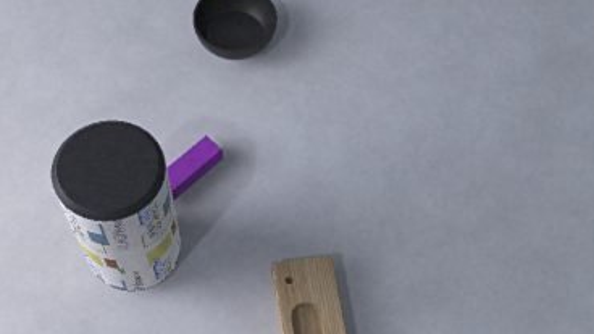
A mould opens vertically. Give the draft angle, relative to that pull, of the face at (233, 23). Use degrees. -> 90 deg
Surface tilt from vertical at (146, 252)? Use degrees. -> 0 deg
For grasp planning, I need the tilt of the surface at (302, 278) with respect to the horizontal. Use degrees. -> 0 deg
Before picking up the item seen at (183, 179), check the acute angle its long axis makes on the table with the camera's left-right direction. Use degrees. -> 46 deg
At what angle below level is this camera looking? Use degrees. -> 61 deg
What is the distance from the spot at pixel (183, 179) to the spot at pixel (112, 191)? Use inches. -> 5.1 inches
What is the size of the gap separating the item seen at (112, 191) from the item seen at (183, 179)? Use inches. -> 0.4 inches
